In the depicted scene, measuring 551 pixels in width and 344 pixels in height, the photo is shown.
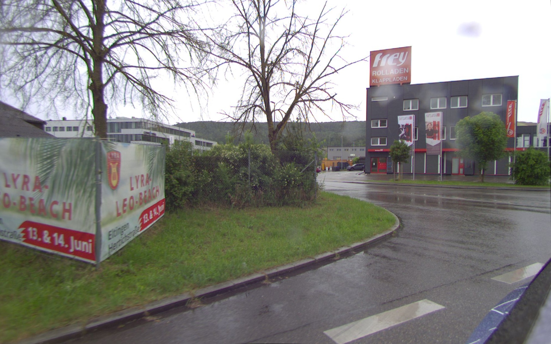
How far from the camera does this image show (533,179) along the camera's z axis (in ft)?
76.0

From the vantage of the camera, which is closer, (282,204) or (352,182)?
(282,204)

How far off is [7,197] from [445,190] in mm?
21376

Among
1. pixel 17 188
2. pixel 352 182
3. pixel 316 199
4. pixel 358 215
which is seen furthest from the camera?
pixel 352 182

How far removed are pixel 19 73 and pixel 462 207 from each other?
1417cm

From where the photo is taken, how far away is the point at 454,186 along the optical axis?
2185 centimetres

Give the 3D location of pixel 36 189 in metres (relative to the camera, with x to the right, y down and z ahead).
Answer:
(-3.75, 0.32, 4.55)

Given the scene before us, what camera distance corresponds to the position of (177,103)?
10334mm

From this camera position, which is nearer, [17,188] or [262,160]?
[17,188]

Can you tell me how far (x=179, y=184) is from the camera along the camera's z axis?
27.2 feet

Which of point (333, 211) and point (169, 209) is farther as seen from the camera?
point (333, 211)

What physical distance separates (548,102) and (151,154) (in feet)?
102

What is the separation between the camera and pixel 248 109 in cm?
1423

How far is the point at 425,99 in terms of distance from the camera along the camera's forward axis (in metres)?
38.6

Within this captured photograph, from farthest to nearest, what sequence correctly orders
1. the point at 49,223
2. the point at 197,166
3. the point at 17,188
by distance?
1. the point at 197,166
2. the point at 17,188
3. the point at 49,223

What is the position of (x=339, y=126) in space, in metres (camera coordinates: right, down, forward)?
(2.83, -1.70, 12.02)

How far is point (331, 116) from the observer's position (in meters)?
14.0

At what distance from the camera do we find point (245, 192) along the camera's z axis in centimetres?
956

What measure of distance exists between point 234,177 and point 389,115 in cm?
3594

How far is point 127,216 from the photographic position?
5.04 m

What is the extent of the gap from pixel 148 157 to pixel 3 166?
91.1 inches

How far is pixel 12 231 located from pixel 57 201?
1.32 meters

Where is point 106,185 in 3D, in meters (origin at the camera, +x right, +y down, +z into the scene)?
(-2.46, 0.24, 4.22)
